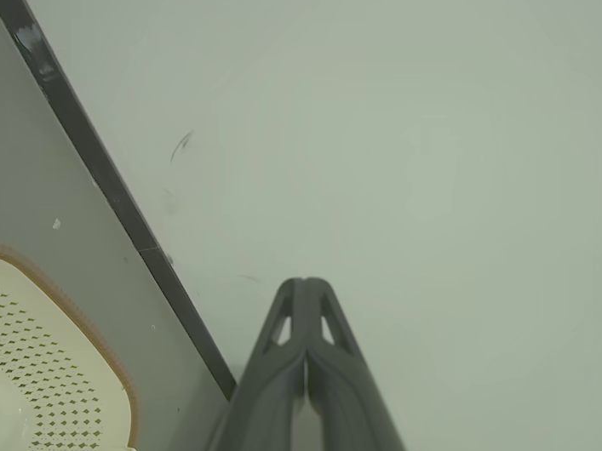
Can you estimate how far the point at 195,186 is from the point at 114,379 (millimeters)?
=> About 305 millimeters, straight-line.
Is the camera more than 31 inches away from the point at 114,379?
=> no
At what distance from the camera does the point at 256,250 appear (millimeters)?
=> About 701 millimeters from the camera.
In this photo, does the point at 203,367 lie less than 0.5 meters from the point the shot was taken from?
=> no
